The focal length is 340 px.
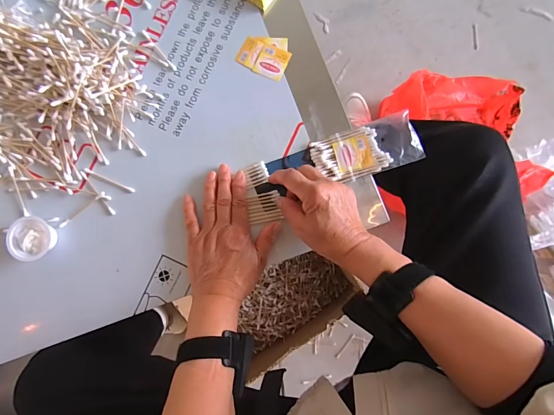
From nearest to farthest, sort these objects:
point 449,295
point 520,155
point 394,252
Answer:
point 449,295 < point 394,252 < point 520,155

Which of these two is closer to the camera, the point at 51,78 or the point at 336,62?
the point at 51,78

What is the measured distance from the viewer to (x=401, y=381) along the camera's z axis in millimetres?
337

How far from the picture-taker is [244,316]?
0.813 metres

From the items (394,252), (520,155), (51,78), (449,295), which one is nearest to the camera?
(449,295)

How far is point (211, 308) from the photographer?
1.197 feet

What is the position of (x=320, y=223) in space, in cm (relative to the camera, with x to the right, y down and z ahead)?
(4.4, 1.7, 36.0)

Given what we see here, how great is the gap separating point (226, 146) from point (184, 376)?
274 mm

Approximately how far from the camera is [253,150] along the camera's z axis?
1.451 feet

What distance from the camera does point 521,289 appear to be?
388 mm

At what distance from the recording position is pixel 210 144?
1.447 ft

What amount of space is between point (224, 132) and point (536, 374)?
1.265 ft

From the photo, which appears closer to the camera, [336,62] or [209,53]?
[209,53]

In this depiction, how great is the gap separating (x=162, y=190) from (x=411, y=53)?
2.682 ft

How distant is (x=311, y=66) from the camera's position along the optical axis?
44.6 centimetres

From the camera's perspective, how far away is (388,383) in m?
0.333

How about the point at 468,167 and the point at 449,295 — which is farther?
the point at 468,167

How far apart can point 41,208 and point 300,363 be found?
0.685 metres

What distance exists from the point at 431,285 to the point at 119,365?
50.4 cm

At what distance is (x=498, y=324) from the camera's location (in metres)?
0.282

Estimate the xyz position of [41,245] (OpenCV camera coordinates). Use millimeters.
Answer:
(-296, 47, 403)

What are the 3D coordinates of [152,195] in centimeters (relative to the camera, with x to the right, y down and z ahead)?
(-16.5, -1.6, 43.0)

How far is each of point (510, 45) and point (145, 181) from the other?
1.034m
